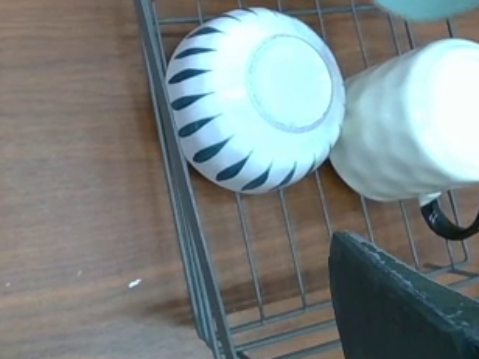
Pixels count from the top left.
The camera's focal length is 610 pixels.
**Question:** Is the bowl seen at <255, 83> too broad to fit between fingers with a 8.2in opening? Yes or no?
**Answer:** no

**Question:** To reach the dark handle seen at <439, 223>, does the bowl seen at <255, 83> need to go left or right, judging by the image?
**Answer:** right

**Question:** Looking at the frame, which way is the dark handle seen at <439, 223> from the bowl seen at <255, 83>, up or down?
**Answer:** down

